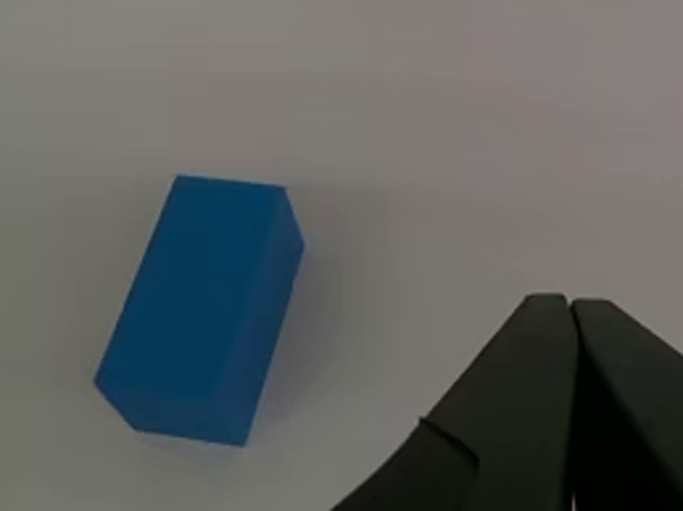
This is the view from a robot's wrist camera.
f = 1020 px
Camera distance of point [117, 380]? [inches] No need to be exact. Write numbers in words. thirteen inches
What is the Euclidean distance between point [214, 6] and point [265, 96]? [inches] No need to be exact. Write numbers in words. two inches
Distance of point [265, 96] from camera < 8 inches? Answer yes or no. no
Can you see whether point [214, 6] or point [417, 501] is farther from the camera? point [214, 6]
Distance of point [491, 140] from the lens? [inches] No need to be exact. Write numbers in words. fifteen inches
